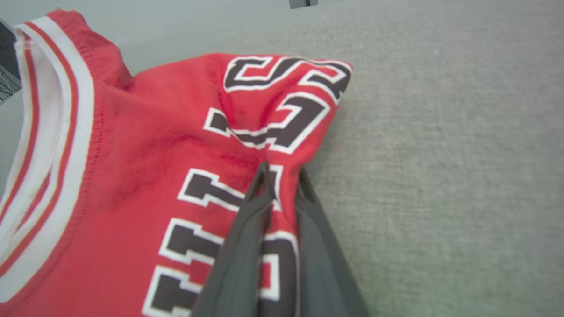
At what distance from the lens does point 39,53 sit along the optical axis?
132 millimetres

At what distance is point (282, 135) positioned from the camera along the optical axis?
87 millimetres

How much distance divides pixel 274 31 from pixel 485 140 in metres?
0.192

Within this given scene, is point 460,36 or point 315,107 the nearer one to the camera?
point 315,107

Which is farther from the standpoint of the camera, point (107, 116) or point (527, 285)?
point (107, 116)

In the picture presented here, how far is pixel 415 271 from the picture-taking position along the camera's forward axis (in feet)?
0.254

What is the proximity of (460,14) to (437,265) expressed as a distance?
0.189 meters

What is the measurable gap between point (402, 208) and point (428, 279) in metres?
0.025

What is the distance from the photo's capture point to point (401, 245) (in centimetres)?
8.3

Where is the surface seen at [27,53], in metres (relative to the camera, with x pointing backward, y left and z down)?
(-0.131, 0.155, -0.064)

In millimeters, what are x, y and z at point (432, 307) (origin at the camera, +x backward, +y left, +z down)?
(-71, -48, 47)

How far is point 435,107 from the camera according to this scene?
4.50 inches

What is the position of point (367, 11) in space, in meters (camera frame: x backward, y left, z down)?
(-0.203, -0.077, -0.133)

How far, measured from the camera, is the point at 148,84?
0.414 feet

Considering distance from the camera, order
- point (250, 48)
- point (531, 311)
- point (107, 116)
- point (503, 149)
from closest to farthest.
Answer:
point (531, 311) < point (503, 149) < point (107, 116) < point (250, 48)

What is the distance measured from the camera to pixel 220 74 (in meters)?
0.116

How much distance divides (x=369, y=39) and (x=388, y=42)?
14mm

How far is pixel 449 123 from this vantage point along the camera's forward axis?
0.107 meters

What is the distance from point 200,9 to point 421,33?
575mm

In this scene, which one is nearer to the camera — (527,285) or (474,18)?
(527,285)

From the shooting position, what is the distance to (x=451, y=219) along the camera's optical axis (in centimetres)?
8.4

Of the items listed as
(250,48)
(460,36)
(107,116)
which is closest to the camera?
(107,116)

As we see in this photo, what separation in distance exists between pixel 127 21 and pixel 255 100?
2.493ft
